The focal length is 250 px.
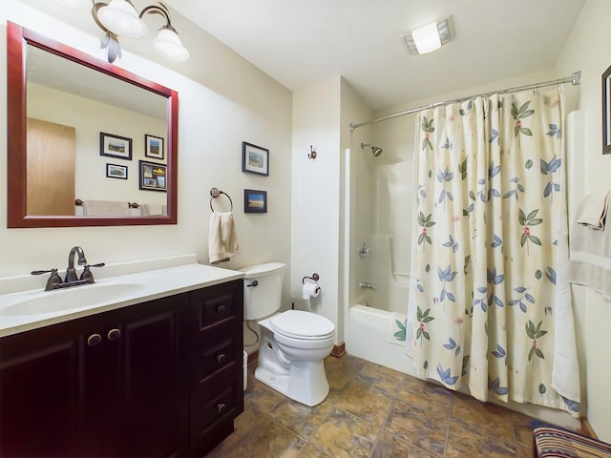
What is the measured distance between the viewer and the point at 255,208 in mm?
2008

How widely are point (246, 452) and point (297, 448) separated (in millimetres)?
257

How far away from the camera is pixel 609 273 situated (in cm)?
98

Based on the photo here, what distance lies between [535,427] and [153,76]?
8.06ft

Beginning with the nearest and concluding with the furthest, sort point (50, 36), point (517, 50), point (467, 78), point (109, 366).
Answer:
point (109, 366) < point (50, 36) < point (517, 50) < point (467, 78)

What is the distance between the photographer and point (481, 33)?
5.26 ft

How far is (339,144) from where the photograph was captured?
2.13 metres

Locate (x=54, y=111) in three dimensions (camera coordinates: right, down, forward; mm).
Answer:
(-1099, -517, 1099)

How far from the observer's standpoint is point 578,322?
1.35m

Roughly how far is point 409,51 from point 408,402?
2.41 metres

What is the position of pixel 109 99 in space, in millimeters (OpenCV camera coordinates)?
(-985, -649, 1257)

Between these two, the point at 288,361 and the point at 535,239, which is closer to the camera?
the point at 535,239

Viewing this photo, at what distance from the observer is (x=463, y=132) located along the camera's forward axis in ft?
5.36

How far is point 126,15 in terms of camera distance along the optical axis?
1114 mm

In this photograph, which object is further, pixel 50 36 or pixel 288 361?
pixel 288 361

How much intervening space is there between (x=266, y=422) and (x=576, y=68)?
278cm

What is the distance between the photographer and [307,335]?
156 cm

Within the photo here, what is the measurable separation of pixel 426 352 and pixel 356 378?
55 cm

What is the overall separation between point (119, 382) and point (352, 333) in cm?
170

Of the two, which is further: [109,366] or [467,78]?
[467,78]

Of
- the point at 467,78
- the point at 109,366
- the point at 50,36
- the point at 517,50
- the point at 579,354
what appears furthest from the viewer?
the point at 467,78

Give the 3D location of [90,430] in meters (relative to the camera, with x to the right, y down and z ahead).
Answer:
(-0.73, 0.69, 0.85)

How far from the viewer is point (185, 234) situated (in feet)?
5.19
